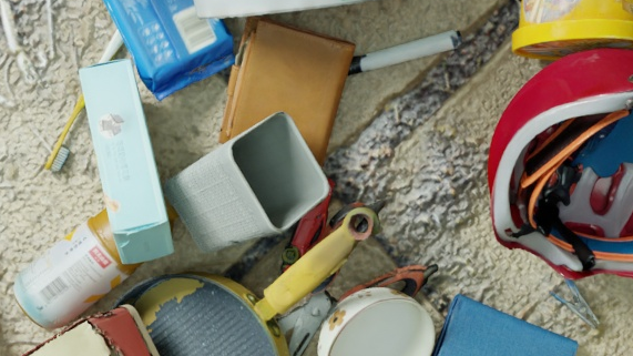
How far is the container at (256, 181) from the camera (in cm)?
93.1
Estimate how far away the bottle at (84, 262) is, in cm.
98.1
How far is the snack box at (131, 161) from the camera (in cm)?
92.4
